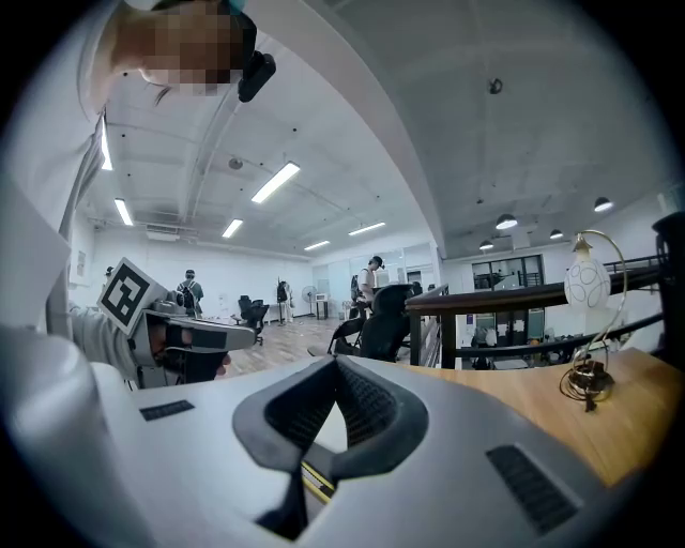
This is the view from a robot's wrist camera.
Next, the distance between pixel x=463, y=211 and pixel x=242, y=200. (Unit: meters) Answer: 5.918
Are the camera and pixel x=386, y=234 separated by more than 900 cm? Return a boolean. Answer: false
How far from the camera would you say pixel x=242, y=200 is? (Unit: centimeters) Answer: 343.9
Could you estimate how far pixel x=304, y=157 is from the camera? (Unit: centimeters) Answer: 257.9
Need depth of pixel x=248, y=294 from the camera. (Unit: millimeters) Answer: 4795
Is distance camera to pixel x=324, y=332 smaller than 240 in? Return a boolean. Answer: true
